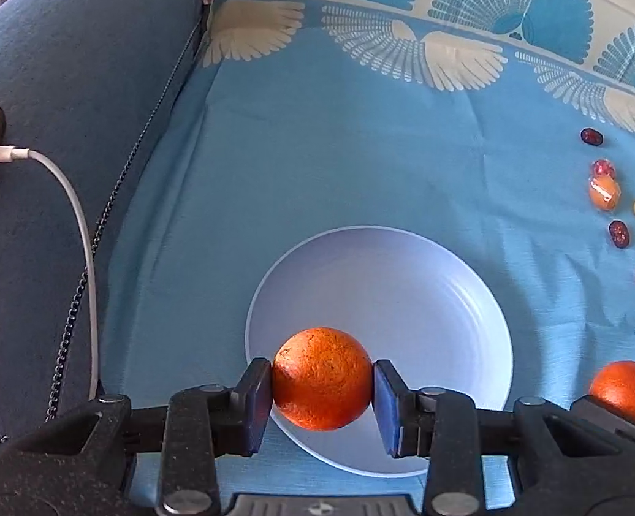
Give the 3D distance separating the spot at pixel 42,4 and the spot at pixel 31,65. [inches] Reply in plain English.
Taking depth into account, the spot at pixel 42,4 and the spot at pixel 31,65 are 3.9 in apart.
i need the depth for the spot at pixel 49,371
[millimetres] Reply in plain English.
From the viewpoint of this photo, the spot at pixel 49,371 is 238 mm away.
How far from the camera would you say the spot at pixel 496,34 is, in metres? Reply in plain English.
From where the picture was taken, the spot at pixel 496,34 is about 0.587 m away.
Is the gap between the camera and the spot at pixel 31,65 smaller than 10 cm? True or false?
false
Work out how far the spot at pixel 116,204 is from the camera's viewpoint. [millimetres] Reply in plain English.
From where the picture was taken, the spot at pixel 116,204 is about 345 mm away.
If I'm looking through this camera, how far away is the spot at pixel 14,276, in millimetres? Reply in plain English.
The range from the camera to the spot at pixel 14,276 is 213 mm.
